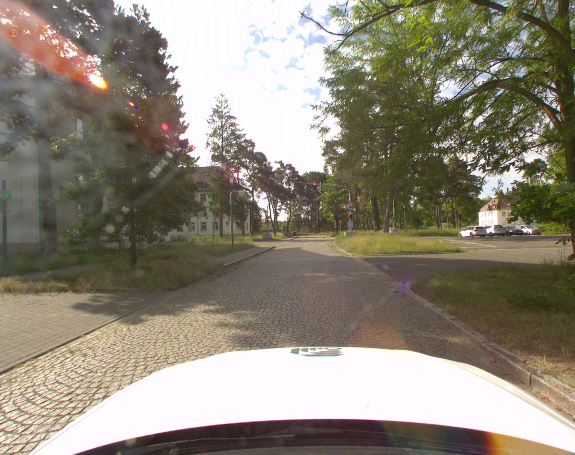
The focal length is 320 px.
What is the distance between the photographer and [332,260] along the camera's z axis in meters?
15.4

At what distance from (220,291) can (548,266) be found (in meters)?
9.06

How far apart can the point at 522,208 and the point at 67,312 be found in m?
8.49

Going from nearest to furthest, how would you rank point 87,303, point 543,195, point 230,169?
point 543,195 < point 87,303 < point 230,169

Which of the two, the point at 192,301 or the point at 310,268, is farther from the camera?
the point at 310,268

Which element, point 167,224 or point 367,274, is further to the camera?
point 167,224

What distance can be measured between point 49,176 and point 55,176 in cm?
520

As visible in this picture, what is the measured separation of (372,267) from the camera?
1259cm

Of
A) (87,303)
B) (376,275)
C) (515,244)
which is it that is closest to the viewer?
(87,303)

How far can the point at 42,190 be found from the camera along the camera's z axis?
2010cm

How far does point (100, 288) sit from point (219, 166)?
171 ft

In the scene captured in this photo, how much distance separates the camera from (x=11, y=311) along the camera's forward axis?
731 cm

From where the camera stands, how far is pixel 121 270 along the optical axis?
494 inches

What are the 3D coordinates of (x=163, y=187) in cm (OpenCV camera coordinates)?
(-445, -144, 1202)

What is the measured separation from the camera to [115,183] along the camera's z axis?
468 inches

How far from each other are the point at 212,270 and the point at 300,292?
5.94 m

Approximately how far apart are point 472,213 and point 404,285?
113 inches

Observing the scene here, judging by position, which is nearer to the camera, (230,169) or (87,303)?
(87,303)

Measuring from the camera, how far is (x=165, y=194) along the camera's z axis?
42.5ft

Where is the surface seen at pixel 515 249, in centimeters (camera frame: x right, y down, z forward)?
(1364, 131, 1778)

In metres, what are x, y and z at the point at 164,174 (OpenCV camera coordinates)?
(-4.69, -2.03, 12.79)

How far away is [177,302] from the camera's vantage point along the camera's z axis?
7653mm

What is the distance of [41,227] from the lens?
23.4 metres
